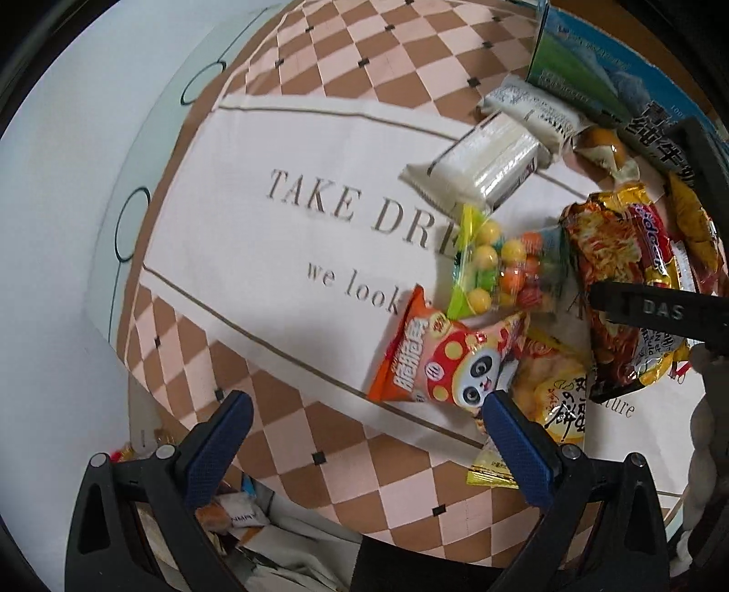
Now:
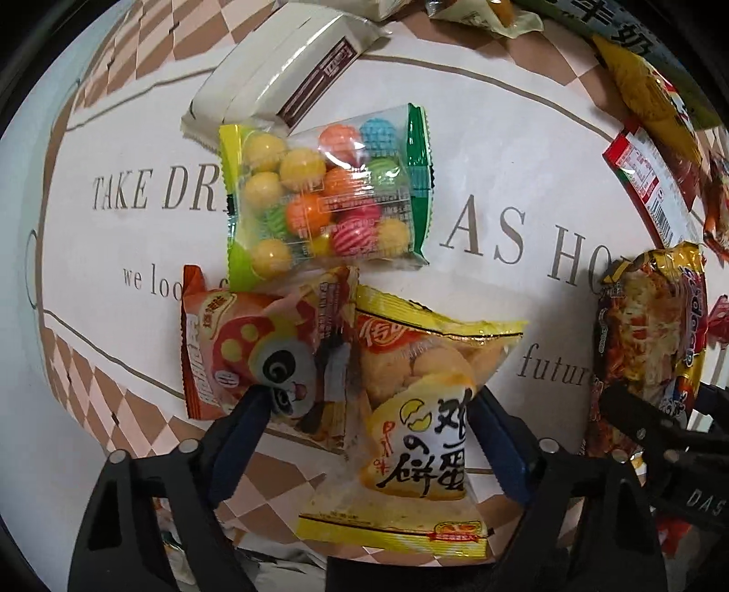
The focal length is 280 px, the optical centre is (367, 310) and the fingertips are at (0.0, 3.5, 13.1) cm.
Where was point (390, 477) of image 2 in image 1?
[553, 418]
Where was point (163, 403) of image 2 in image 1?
[311, 389]
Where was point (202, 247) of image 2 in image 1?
[412, 272]
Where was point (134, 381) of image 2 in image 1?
[278, 363]
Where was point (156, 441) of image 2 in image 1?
[274, 424]
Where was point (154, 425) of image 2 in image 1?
[283, 408]
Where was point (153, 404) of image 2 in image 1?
[295, 388]
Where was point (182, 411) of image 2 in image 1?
[335, 397]
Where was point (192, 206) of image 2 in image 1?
[405, 237]
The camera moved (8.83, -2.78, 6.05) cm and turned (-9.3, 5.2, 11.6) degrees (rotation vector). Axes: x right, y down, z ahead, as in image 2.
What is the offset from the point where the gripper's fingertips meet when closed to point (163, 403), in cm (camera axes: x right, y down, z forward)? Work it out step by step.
In image 1: (311, 389)
Lens distortion: too large to triangulate
Depth ~ 14.2 cm
Right of the camera ~ -13.6 cm
Down from the camera ~ 6.2 cm
From the fingertips = (right, down, depth) - fingertips = (-13.6, 6.2, 14.2) - (0.0, 3.5, 13.1) = (-13.6, 2.7, 1.1) cm
Between the fingers? no
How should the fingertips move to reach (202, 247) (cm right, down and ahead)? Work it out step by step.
In image 1: (412, 272)
Lens distortion: too large to triangulate
Depth ~ 12.3 cm
Right of the camera ~ -8.5 cm
Down from the camera ~ -3.2 cm
From the fingertips = (right, down, depth) - fingertips = (-8.5, -3.2, 12.3) - (0.0, 3.5, 13.1) = (-8.5, -6.7, -0.8) cm
Between the fingers? no
